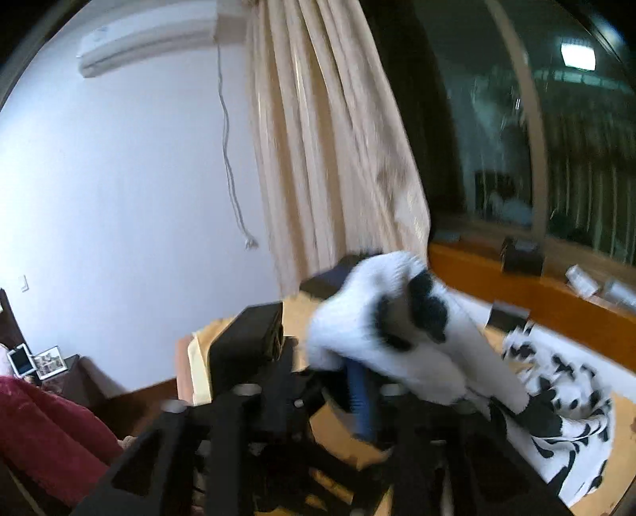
Prompt: Depth of pixel (165,287) from the viewer?
Response: Roughly 1143 millimetres.

Prompt: Tell me the distance from the viewpoint to pixel (208,233).
Response: Roughly 1207 millimetres.

Prompt: How far do you reckon pixel (146,264) is from pixel (231,165)?
Response: Roughly 710 millimetres.

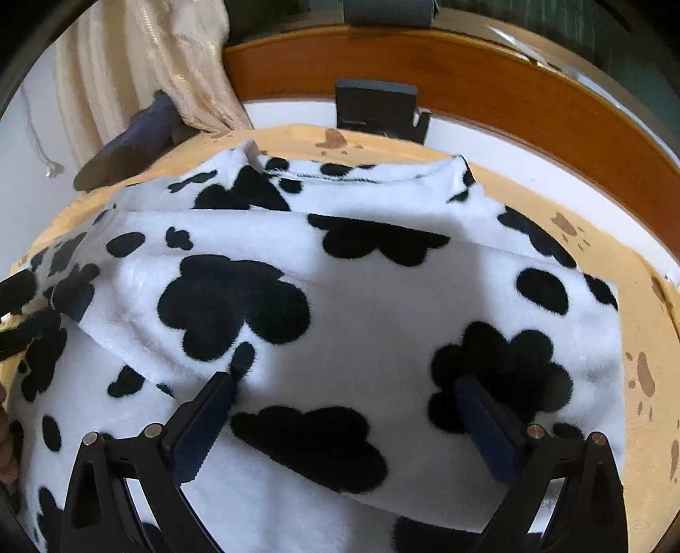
Prompt: Depth of pixel (245,371) from the viewer?
Response: Roughly 107 millimetres.

Prompt: Tell me the distance from the viewpoint to pixel (304,238).
Response: Roughly 146 millimetres.

Prompt: How far do you reckon pixel (469,225) is from pixel (304,238)?
Response: Roughly 118 millimetres.

